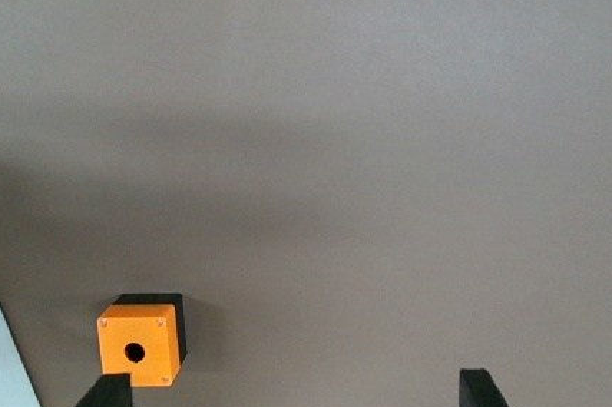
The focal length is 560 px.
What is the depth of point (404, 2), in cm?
56.1
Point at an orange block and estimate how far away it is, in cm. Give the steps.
Position in the image: (136, 333)
Endpoints: (139, 304), (139, 386)
Apparent span = 386 − 304 = 82 px
Actual span ≈ 8.5 cm
Distance = focal length × actual span / apparent span = 560 × 8.5 / 82 = 58.0 cm
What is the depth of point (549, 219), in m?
0.601
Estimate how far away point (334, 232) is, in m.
0.608
